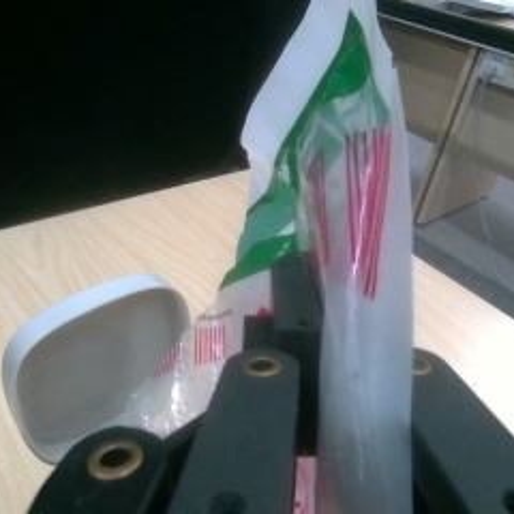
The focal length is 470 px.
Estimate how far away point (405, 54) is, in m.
1.639
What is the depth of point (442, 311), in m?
0.470
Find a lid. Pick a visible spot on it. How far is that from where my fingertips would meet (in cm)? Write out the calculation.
Where the fingertips would meet: pixel (301, 284), depth ≈ 11.2 cm
Lid: pixel (95, 363), depth ≈ 18.2 cm
Forward = object depth − fingertip depth = 18.2 − 11.2 = 7.0 cm
Right of the fingertips ≈ -7.5 cm
Down from the fingertips ≈ 3.5 cm
Distance = √(forward² + right² + down²) = √(7.0² + (-7.5)² + 3.5²) = 10.8 cm
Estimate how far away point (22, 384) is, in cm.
15.9
